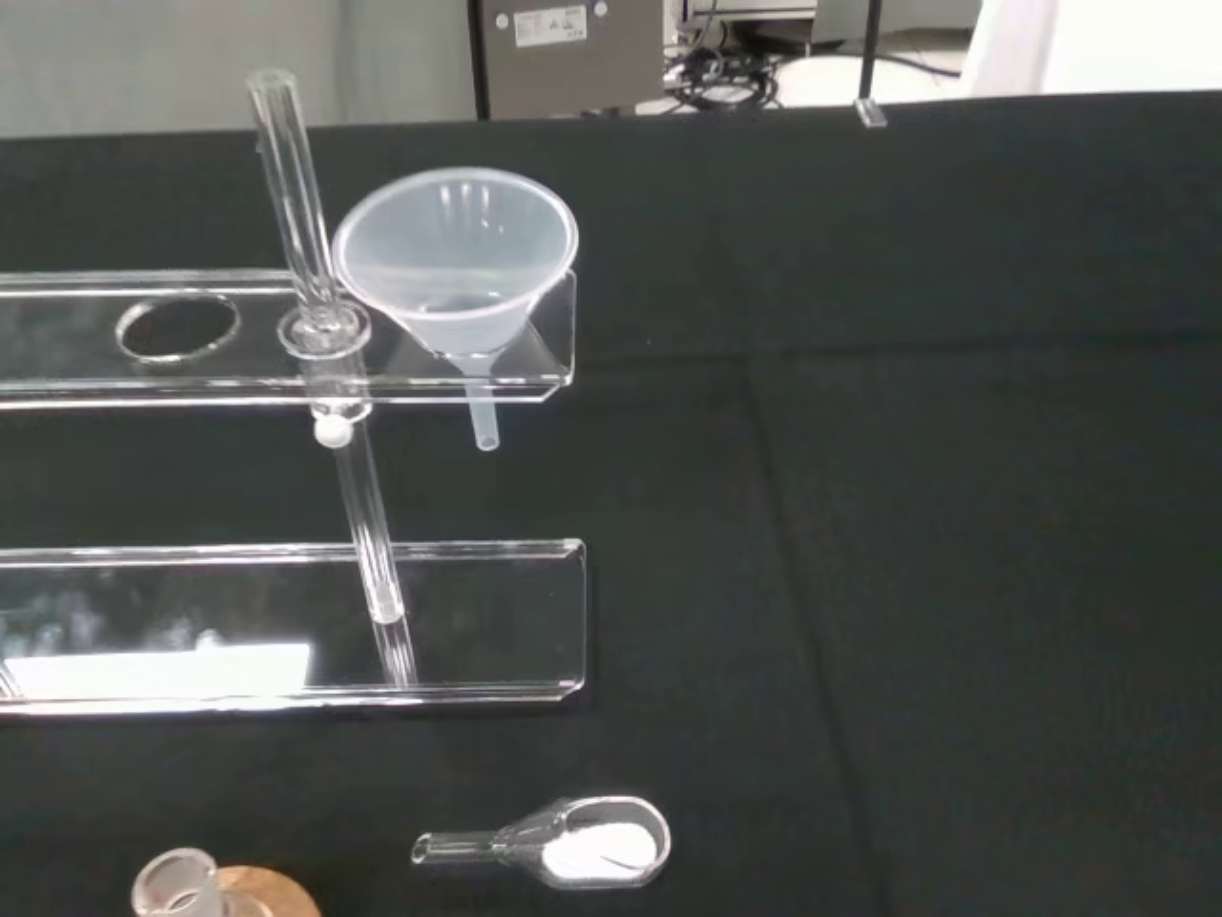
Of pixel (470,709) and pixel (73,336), pixel (73,336) is higher.
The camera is 45.9cm above the tabletop.
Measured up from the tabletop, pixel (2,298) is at 18.2cm.
